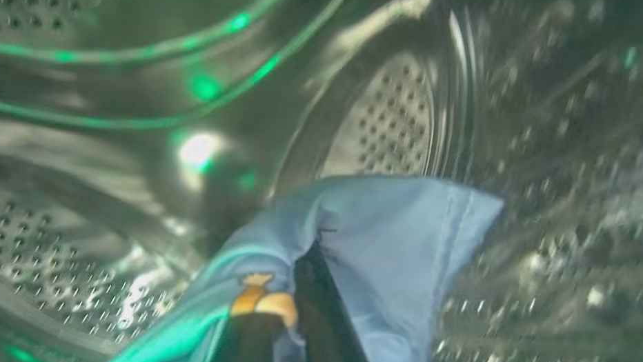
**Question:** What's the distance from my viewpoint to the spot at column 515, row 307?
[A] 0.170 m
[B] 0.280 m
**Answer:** B

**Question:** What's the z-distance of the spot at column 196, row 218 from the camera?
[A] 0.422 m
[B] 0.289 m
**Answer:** B

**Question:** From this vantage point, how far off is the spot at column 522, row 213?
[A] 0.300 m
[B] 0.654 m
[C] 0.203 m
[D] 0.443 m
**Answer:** A

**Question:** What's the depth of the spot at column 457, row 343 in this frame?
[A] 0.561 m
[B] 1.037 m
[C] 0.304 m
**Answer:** C

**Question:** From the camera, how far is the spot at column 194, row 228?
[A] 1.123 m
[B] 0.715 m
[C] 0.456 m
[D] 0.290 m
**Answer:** D

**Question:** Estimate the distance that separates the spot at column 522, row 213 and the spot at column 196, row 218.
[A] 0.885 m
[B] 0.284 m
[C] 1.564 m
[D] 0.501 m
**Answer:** B

